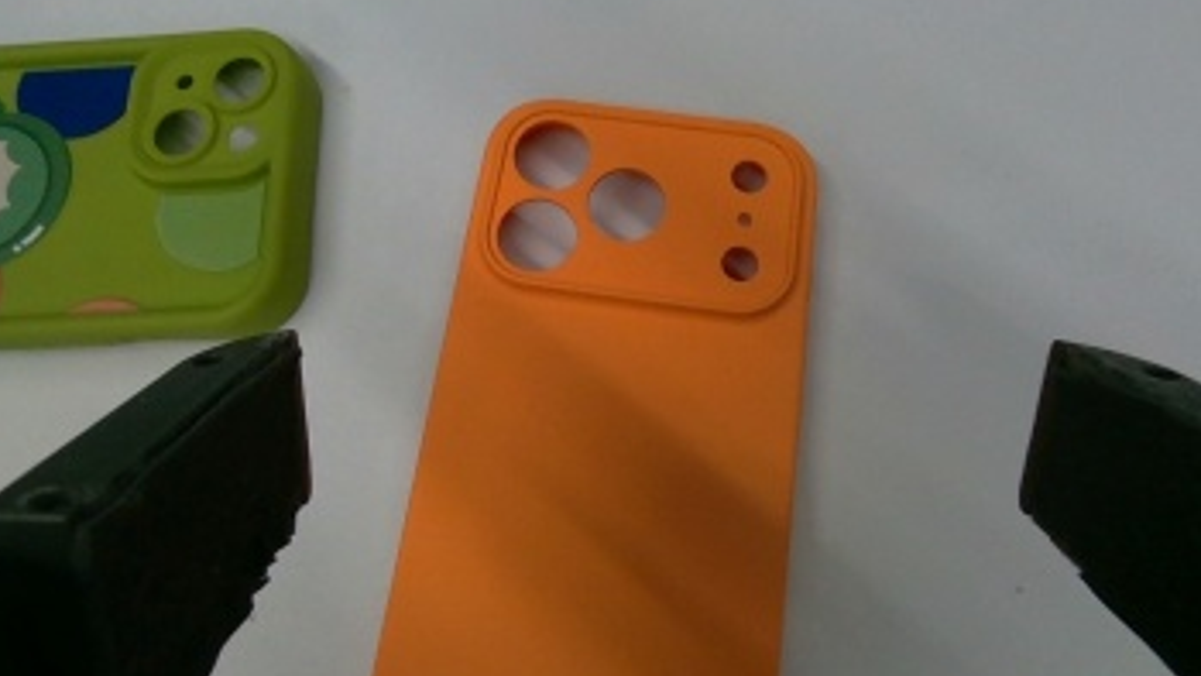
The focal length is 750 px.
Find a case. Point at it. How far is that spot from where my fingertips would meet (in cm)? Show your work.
Where the fingertips would meet: at (649, 345), depth ~ 11.2 cm
Case: at (619, 458), depth ~ 14.8 cm
Ahead = object depth - fingertip depth = 14.8 - 11.2 = 3.6 cm
Right of the fingertips ~ -0.3 cm
Down from the fingertips ~ 2.4 cm
Distance = sqrt(ahead**2 + right**2 + down**2) = sqrt(3.6**2 + (-0.3)**2 + 2.4**2) = 4.3 cm
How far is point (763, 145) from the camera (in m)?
0.163
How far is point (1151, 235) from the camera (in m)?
0.165
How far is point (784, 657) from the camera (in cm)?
14.6
